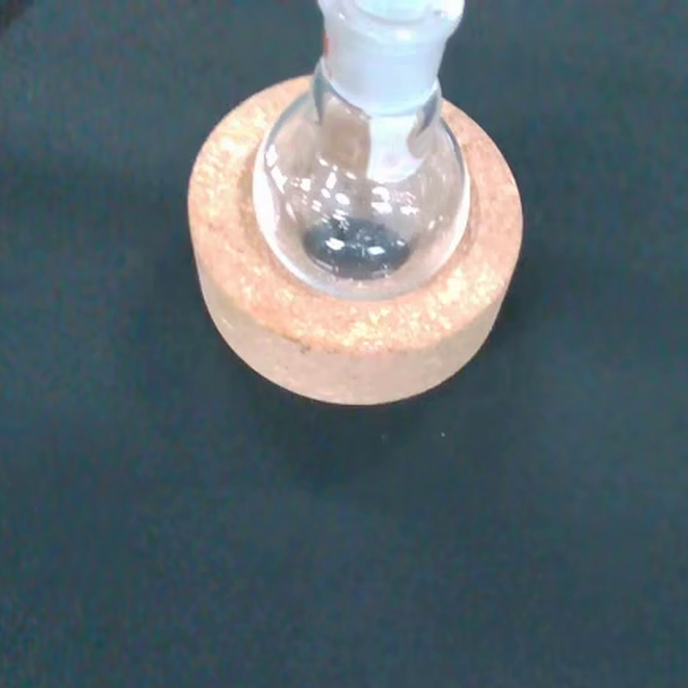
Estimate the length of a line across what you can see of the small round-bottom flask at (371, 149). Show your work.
Physical size ~ 4.5 cm
Opposite edges: (260, 149), (459, 149)
Size in the image = 459 - 260 = 199 px
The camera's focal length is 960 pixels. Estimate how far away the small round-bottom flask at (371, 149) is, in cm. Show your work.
Depth = focal length * physical size / size in the image = 960 * 4.5 / 199 = 21.7 cm
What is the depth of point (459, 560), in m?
0.226
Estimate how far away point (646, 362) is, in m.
0.255
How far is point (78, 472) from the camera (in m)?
0.221
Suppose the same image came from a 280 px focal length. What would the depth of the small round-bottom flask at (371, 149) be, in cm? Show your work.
Depth = focal length * physical size / size in the image = 280 * 4.5 / 199 = 6.3 cm
